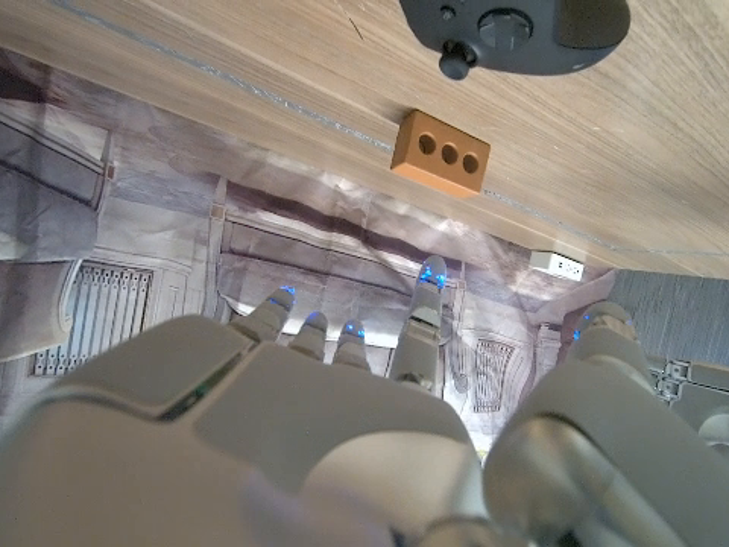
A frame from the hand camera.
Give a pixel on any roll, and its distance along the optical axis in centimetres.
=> I can't see the roll here.
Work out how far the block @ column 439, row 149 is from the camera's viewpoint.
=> ~35.6 cm.
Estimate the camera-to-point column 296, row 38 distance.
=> ~29.2 cm.
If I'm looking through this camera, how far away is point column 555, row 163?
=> ~37.0 cm.
